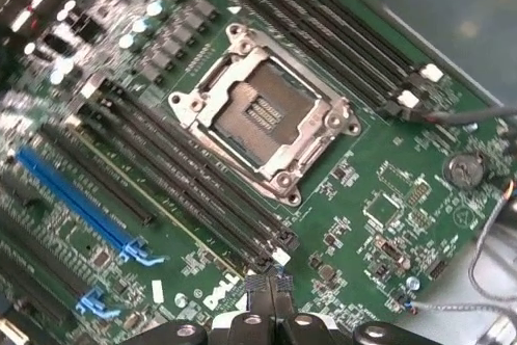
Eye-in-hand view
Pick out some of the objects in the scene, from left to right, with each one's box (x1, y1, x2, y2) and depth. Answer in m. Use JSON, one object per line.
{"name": "blue expansion slot", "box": [17, 147, 166, 266], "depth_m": 0.241}
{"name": "black memory slot", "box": [39, 124, 154, 224], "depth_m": 0.252}
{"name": "black memory slot", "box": [81, 104, 273, 272], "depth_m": 0.250}
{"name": "black memory slot", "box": [105, 82, 299, 251], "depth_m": 0.249}
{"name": "silver CPU socket", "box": [168, 24, 361, 206], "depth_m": 0.250}

